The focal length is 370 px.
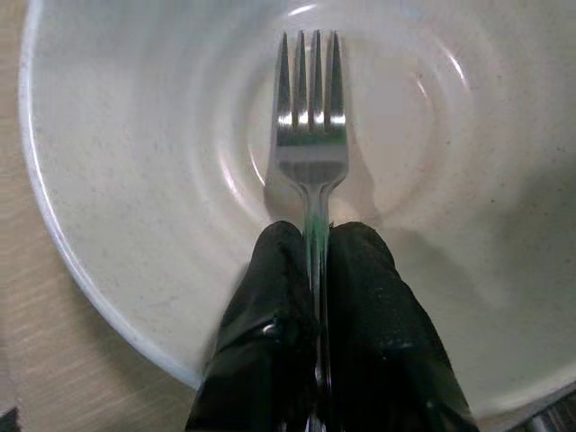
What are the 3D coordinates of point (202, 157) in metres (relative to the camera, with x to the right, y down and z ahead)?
(-0.030, -0.019, 0.128)

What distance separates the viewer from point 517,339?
87 mm

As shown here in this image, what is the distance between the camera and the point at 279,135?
0.417 feet

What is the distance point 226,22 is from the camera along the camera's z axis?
12.5 cm

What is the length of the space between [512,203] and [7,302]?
18.8cm

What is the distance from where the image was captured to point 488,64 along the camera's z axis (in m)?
0.117

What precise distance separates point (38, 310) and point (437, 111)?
6.64 inches

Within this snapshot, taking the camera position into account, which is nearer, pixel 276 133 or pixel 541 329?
pixel 541 329

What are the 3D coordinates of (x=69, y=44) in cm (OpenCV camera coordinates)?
(-6.2, -4.7, 10.2)

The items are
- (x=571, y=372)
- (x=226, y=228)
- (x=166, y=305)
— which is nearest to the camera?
(x=571, y=372)

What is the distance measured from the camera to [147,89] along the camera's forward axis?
120 millimetres

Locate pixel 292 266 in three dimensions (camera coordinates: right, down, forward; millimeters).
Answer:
(1, 12, 79)

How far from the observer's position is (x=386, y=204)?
12.4cm

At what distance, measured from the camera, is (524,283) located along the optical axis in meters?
0.097

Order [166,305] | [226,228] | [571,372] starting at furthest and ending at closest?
1. [226,228]
2. [166,305]
3. [571,372]

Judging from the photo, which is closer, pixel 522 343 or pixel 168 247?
pixel 522 343

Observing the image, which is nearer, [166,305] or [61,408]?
[166,305]

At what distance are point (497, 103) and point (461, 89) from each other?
0.48 inches

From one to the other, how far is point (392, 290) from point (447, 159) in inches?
2.83

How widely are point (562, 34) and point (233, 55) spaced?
0.332 ft

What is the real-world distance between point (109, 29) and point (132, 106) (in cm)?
2.3

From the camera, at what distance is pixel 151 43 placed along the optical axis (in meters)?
0.118

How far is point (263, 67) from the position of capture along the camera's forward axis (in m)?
0.130
